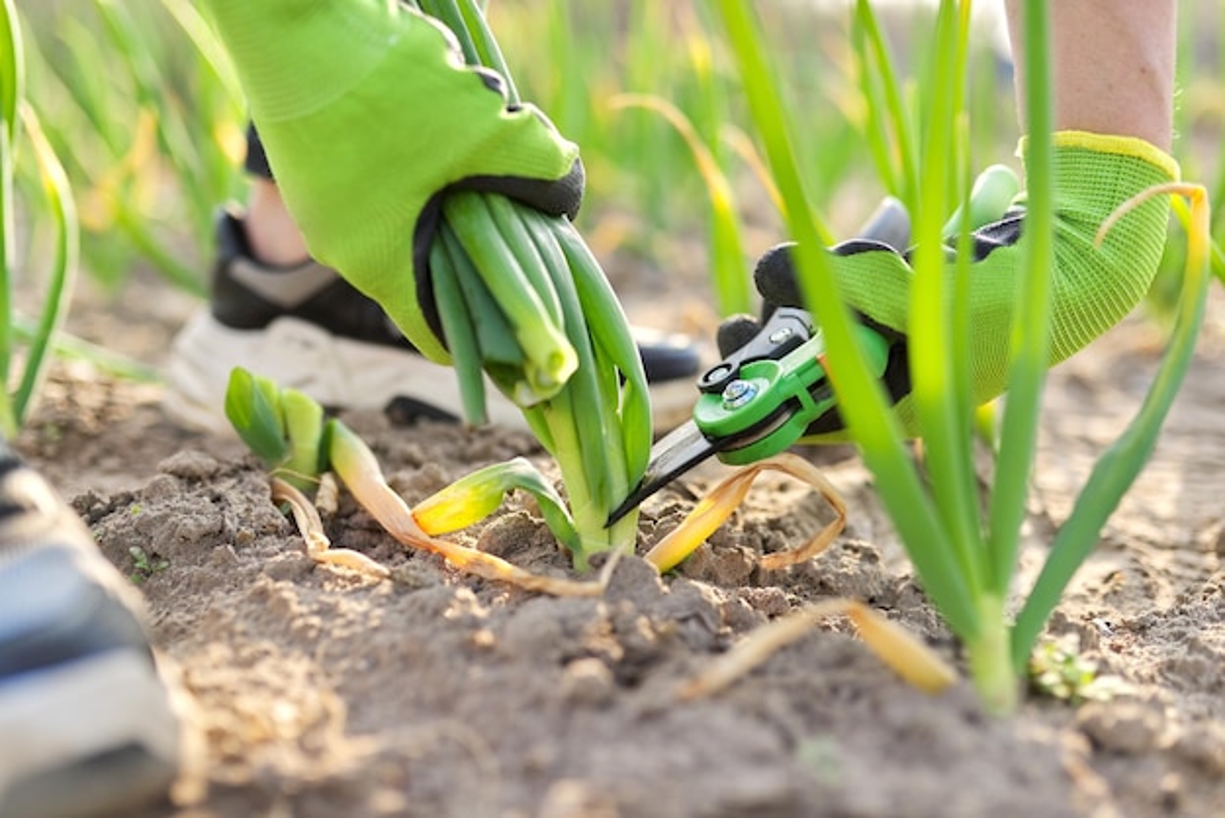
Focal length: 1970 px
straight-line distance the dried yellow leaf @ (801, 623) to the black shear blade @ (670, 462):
15.7 centimeters
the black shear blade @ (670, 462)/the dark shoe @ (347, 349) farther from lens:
the dark shoe
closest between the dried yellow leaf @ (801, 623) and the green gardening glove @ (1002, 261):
the dried yellow leaf
